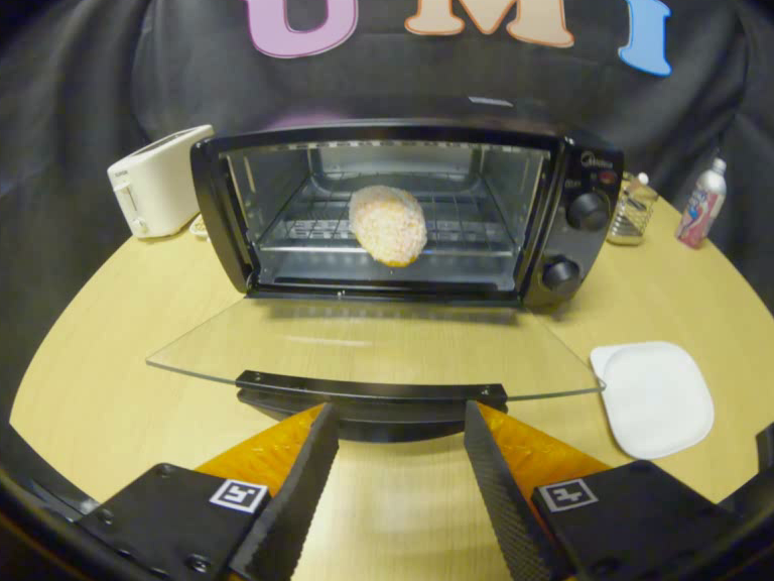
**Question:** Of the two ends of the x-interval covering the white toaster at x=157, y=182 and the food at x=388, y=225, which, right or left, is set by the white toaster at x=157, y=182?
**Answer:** left

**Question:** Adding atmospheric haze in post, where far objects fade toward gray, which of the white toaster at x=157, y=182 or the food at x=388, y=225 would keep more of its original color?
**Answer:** the food

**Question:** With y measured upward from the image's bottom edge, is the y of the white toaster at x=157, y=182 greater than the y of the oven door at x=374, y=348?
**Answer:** yes

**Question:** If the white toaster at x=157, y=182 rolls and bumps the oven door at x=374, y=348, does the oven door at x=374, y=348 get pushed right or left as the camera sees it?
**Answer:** right

